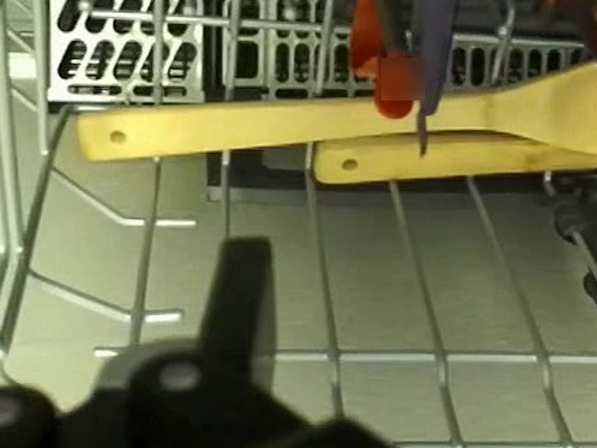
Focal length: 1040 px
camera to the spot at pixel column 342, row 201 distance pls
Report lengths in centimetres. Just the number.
61
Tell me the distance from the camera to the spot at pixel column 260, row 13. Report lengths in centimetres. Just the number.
63
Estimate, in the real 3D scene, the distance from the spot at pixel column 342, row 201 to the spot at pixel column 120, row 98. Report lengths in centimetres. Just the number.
14
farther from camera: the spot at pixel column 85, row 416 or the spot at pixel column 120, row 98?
spot at pixel column 120, row 98
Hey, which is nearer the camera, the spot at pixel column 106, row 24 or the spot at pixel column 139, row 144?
spot at pixel column 139, row 144
